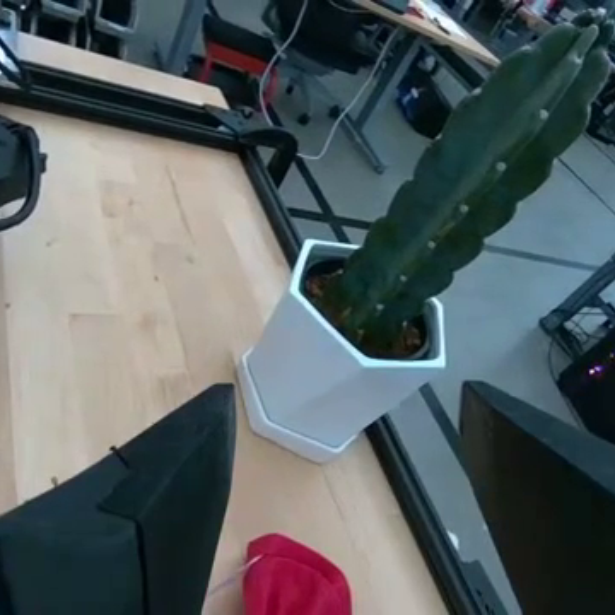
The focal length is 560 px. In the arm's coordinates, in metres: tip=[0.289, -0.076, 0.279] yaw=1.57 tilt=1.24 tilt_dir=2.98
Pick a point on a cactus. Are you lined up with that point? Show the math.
Cactus: pixel (520, 118)
Where the gripper would land if it went straight down: below the picture
Error right in the picture ≈ 0.123 m
Error up in the picture ≈ 0.234 m
Picture right, in the arm's axes = (cos(yaw), sin(yaw)) = (cos(1.57), sin(1.57)) = (0.001, 1.000)
Picture up, in the arm's axes = (-sin(yaw), cos(yaw)) = (-1.000, 0.001)
Move = error right * picture right + error up * picture up = 0.123 * (0.001, 1.000) + 0.234 * (-1.000, 0.001) = (-0.234, 0.123) m
Target = tip + move = (0.289, -0.076) + (-0.234, 0.123) = (0.055, 0.047) m
Length of the move = sqrt((-0.234)^2 + 0.123^2) = 0.264 m
Lined up (within 0.02 m)? 0.264 >= 0.02, so no
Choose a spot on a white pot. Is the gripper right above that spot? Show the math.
White pot: pixel (322, 390)
Where the gripper would land if it went straight down: below the picture
Error right in the picture ≈ 0.104 m
Error up in the picture ≈ 0.195 m
Picture right, in the arm's axes = (cos(yaw), sin(yaw)) = (cos(1.57), sin(1.57)) = (0.001, 1.000)
Picture up, in the arm's axes = (-sin(yaw), cos(yaw)) = (-1.000, 0.001)
Move = error right * picture right + error up * picture up = 0.104 * (0.001, 1.000) + 0.195 * (-1.000, 0.001) = (-0.195, 0.104) m
Target = tip + move = (0.289, -0.076) + (-0.195, 0.104) = (0.094, 0.028) m
Length of the move = sqrt((-0.195)^2 + 0.104^2) = 0.221 m
Lined up (within 0.02 m)? 0.221 >= 0.02, so no
